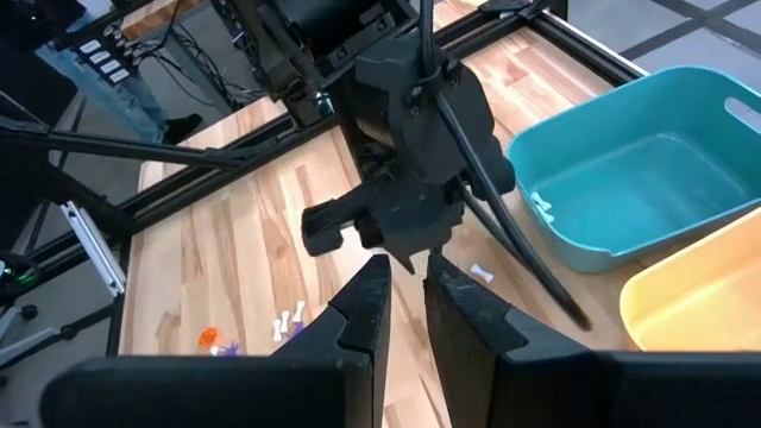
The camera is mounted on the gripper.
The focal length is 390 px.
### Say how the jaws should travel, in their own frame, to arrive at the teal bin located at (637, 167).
right: 26.1 cm, down: 4.1 cm, forward: 29.4 cm

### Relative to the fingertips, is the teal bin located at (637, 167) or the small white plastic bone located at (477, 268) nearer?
the small white plastic bone

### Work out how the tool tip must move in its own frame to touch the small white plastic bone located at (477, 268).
right: 9.2 cm, down: 13.9 cm, forward: 25.7 cm

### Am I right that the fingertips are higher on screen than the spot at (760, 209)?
no

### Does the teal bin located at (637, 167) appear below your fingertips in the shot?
no

